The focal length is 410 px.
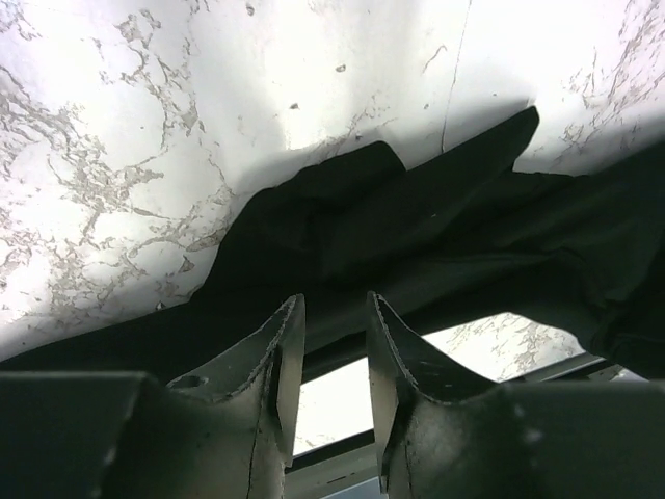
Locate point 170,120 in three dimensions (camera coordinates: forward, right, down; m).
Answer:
(0.146, -0.061, -0.047)

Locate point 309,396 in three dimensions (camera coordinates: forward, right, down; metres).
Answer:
(0.327, -0.024, 0.118)

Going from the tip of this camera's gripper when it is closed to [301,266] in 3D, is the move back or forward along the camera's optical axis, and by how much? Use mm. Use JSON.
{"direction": "forward", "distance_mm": 30}

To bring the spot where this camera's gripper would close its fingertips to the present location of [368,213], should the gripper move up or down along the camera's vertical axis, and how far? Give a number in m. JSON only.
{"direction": "up", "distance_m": 0.034}

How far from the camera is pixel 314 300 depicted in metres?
0.183

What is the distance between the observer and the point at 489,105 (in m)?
0.191

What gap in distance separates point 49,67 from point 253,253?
0.097m

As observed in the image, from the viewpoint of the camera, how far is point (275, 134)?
164mm

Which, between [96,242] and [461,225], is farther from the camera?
[461,225]

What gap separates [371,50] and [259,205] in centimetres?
7.6

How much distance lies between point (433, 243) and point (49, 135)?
0.513 feet

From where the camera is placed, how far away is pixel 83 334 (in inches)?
7.35

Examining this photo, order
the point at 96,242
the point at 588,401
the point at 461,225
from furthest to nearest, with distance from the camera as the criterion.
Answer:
the point at 461,225, the point at 96,242, the point at 588,401

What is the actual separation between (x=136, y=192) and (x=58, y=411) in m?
0.146

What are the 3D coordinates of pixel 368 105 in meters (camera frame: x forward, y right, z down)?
(0.169, 0.012, -0.060)

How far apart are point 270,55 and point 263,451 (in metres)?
0.127

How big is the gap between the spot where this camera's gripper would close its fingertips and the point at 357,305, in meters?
0.038

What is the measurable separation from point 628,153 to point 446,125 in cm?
14.6

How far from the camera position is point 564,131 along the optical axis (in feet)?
0.722

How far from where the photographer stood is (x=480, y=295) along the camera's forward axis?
235mm

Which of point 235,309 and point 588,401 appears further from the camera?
point 235,309

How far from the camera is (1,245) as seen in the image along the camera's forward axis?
15.7 centimetres

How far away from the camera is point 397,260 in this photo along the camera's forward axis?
18.6 centimetres

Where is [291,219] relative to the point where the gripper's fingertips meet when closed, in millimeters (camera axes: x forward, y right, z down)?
(22, -18, -32)

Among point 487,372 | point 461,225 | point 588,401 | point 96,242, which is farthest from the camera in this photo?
point 487,372

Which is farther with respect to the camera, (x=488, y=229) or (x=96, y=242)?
(x=488, y=229)

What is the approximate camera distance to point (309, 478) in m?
0.455
